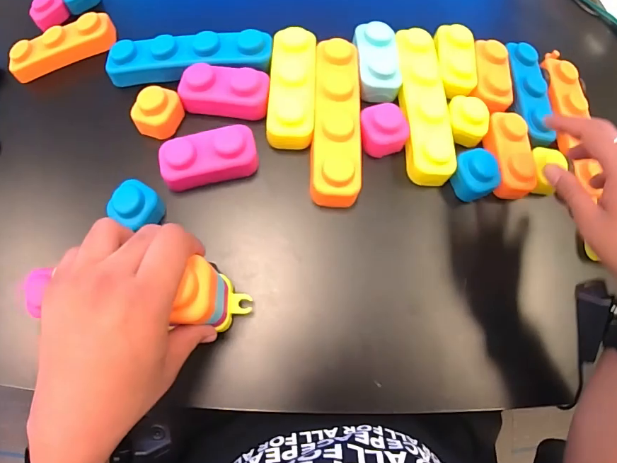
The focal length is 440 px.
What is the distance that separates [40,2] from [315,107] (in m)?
0.396

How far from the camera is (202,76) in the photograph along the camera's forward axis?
40.5cm

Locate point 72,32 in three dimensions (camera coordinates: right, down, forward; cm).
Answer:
(-26.9, -24.9, 42.2)

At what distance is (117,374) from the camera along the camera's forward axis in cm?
21.2

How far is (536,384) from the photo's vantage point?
1.332ft

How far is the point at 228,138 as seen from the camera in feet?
1.265

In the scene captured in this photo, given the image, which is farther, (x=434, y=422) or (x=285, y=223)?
(x=434, y=422)

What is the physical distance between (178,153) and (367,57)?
8.40 inches

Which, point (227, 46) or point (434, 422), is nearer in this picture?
point (227, 46)

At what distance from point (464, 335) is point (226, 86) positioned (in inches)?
13.20

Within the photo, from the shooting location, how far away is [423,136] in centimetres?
40.2

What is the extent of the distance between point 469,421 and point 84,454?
0.467 metres

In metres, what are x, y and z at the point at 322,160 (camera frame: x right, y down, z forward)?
(0.013, -0.064, 0.387)

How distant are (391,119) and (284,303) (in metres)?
0.200

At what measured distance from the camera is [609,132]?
289 millimetres

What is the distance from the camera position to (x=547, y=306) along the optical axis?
16.30 inches

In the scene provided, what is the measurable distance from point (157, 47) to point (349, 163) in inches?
9.38

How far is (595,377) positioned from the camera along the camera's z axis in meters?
0.305

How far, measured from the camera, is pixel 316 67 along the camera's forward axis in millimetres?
423

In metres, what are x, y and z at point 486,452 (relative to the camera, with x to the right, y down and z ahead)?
(0.251, 0.295, 0.510)
